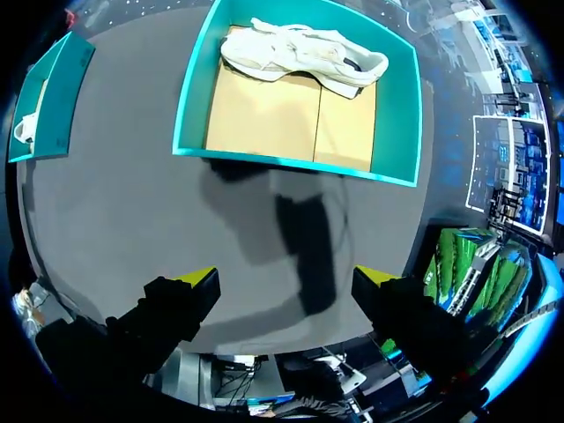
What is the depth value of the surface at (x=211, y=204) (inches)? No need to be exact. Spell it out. Thirteen inches
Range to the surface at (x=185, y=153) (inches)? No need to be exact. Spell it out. Seven inches
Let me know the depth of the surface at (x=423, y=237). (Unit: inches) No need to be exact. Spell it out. Sixty-six inches
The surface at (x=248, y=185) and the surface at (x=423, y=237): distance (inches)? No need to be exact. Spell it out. Eighty-four inches
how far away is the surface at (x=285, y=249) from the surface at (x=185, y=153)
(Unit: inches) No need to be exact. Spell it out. Eleven inches
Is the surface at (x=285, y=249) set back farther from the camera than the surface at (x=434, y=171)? Nope
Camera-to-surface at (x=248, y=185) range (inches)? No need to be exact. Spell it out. Fourteen inches
